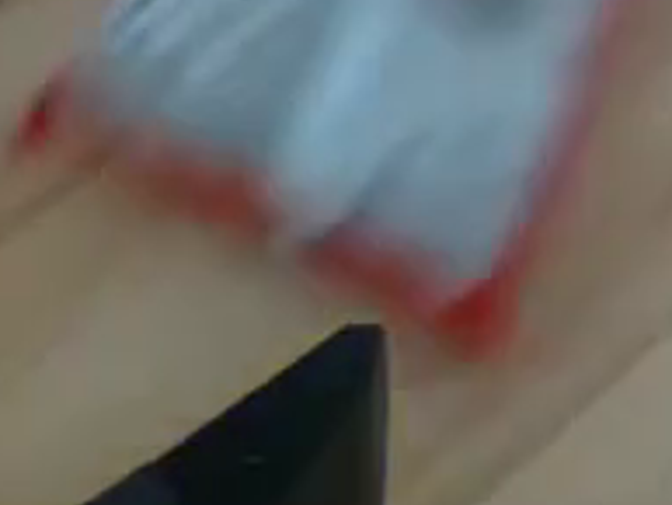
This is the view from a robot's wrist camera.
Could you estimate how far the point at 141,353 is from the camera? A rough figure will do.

25 cm.

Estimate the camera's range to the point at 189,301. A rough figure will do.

26 cm.

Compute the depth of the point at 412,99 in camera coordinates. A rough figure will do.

25 cm.

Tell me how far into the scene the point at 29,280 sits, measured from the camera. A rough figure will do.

26 cm.

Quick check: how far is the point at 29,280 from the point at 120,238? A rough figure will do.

2 cm.

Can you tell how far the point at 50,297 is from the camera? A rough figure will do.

26 cm.

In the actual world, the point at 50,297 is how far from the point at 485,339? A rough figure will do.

10 cm.

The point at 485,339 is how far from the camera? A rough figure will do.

25 cm.

